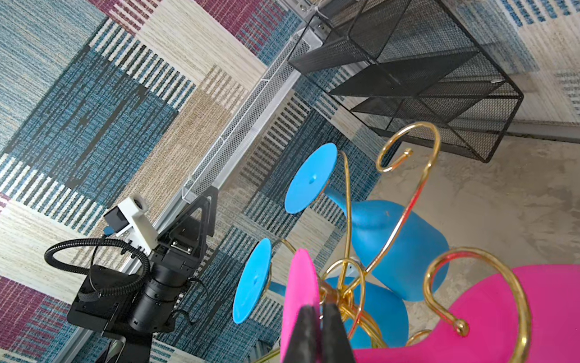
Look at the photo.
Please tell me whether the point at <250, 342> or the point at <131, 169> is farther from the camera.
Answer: The point at <250, 342>
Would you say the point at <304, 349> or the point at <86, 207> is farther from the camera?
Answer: The point at <86, 207>
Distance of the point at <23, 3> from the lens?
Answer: 61.0 cm
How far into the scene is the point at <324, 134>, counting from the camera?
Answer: 82.7 cm
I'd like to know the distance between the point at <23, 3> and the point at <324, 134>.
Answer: 67.7 cm
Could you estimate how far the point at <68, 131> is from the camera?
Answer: 68.1 cm
